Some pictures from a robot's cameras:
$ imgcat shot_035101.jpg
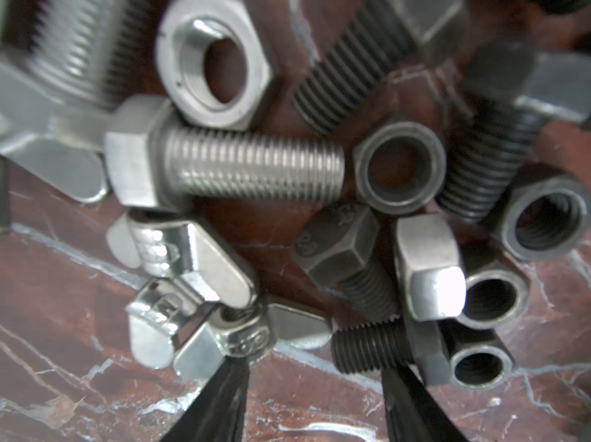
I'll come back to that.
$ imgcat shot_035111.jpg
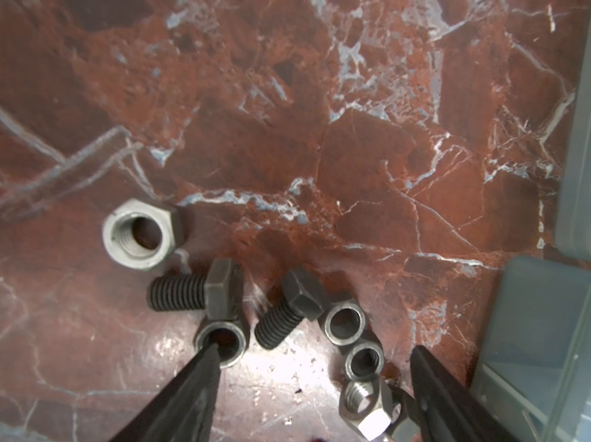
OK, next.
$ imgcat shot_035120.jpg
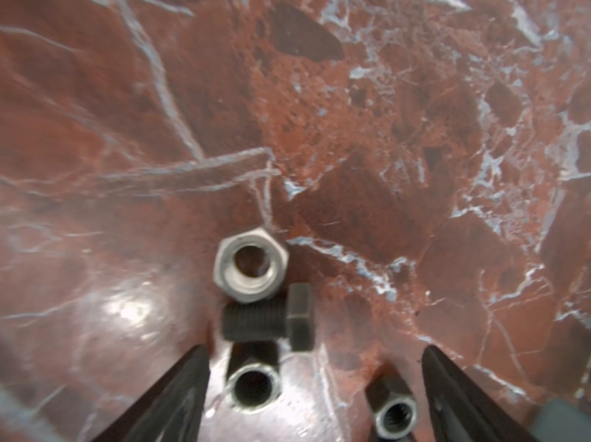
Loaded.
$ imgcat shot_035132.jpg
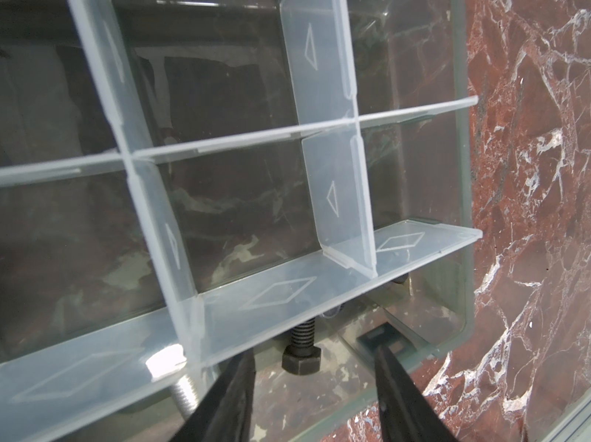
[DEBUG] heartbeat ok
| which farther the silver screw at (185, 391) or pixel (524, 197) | pixel (524, 197) |
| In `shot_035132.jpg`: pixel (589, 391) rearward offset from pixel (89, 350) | 0.254 meters |
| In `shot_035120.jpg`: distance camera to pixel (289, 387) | 0.112 meters |
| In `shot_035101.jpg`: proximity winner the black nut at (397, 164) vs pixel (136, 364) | the black nut at (397, 164) |
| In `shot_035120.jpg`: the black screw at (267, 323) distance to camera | 0.094 meters |
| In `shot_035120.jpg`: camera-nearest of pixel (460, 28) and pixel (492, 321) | pixel (460, 28) |
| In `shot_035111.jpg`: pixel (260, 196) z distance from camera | 0.113 meters |
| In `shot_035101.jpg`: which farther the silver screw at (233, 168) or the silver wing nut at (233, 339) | the silver wing nut |
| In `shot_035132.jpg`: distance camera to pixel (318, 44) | 0.102 meters |
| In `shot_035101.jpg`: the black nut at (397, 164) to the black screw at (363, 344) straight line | 0.051 meters |
